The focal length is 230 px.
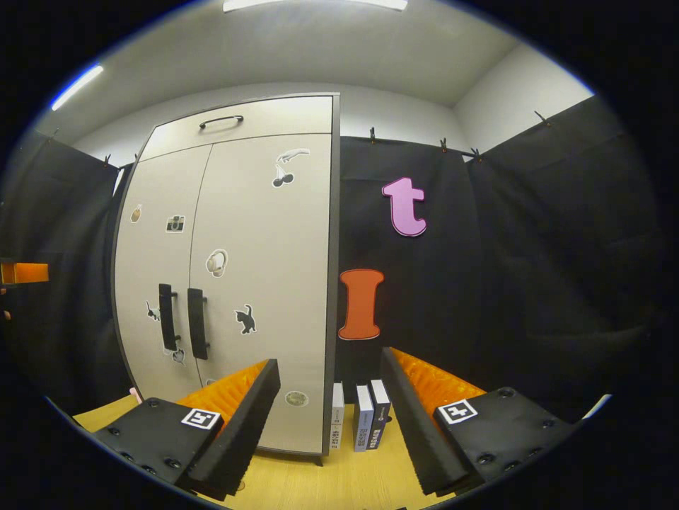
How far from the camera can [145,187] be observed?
1.231 ft

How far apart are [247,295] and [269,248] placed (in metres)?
0.096

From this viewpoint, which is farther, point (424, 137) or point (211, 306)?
point (424, 137)

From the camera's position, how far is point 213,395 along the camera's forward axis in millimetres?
79

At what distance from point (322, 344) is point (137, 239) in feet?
1.567

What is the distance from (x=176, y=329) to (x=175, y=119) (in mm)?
662

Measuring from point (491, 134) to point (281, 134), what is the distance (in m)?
1.669

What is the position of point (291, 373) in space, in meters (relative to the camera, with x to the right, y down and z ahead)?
(-0.081, 0.233, 0.336)

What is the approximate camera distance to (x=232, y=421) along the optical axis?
0.061m

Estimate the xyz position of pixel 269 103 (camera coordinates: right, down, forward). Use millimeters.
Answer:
(-163, -431, 423)

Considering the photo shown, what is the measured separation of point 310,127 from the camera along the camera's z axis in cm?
40.5

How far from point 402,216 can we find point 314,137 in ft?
2.005

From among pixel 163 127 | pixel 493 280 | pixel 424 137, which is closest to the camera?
pixel 163 127

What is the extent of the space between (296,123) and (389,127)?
1.351 metres

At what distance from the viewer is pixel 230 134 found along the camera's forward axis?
0.399 meters

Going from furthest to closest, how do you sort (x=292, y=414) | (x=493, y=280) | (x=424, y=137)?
1. (x=424, y=137)
2. (x=493, y=280)
3. (x=292, y=414)

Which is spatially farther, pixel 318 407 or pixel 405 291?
pixel 405 291

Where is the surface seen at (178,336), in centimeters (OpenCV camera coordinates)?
(-30.7, 17.6, 32.7)

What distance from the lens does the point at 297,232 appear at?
36.7 centimetres

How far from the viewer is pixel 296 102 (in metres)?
0.422

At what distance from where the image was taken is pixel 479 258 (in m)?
0.896

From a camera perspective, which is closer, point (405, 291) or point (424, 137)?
point (405, 291)

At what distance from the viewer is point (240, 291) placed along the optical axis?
0.343m
